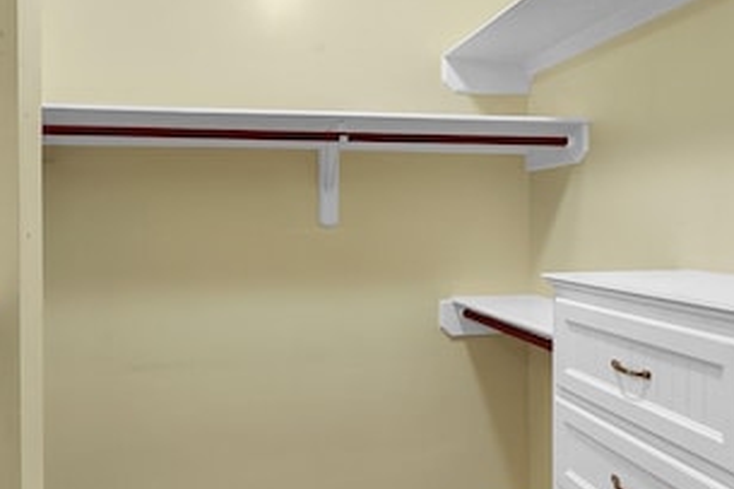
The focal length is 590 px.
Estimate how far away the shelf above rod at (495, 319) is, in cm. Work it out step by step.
Opposite edges: (438, 310), (553, 325)
Physical span ~ 37.3 cm
Apparent span = sqrt((553 - 438)**2 + (325 - 310)**2) = 116 px
Distance = focal length * physical span / apparent span = 590 * 37.3 / 116 = 189.7 cm
